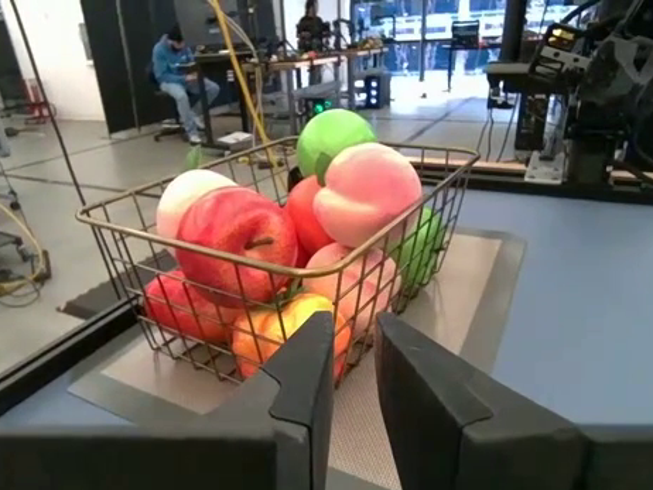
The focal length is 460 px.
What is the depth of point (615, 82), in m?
0.438
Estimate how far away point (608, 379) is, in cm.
32.2
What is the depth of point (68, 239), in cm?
277.3
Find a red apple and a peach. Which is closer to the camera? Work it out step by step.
Red apple: at (314, 237), depth ≈ 36.4 cm
Peach: at (373, 185), depth ≈ 31.2 cm
Comparison: 31.2 < 36.4
Answer: peach
